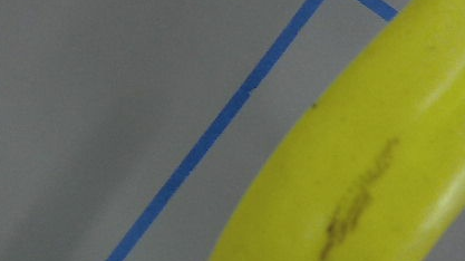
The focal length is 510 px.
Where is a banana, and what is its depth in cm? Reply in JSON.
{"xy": [358, 192], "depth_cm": 10.0}
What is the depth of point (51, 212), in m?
0.386
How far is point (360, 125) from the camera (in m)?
0.103
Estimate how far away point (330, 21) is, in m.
0.368
